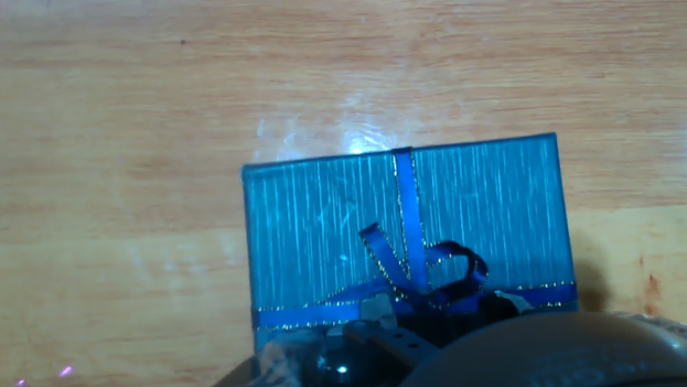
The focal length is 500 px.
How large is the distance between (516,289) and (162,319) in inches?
8.35

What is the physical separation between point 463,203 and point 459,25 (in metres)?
0.143

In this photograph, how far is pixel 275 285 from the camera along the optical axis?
0.760ft

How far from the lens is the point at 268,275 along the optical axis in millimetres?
232

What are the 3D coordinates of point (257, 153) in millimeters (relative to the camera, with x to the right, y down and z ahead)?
(-54, -25, 317)

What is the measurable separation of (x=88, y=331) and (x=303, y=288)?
0.550 ft

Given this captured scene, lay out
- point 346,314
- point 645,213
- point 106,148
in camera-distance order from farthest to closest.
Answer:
point 106,148, point 645,213, point 346,314

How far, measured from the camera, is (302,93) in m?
0.319

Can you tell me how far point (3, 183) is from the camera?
0.325m

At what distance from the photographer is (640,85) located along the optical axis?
30.6 centimetres

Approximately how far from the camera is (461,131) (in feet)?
1.019

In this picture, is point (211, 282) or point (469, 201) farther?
point (211, 282)

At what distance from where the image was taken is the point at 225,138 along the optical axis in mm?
319

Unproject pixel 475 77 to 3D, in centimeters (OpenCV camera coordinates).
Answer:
(8.3, -7.3, 31.3)

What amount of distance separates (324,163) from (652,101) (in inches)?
8.46

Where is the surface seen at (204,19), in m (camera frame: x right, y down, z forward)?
(-0.090, -0.113, 0.326)

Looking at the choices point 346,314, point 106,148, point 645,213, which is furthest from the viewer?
point 106,148

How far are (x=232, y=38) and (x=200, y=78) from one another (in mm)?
33

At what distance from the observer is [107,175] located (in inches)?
12.64

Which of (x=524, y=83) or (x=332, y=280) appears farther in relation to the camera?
(x=524, y=83)

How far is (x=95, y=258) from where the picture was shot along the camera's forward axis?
1.040ft

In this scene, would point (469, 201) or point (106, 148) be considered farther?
point (106, 148)

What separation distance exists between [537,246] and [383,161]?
7.9cm
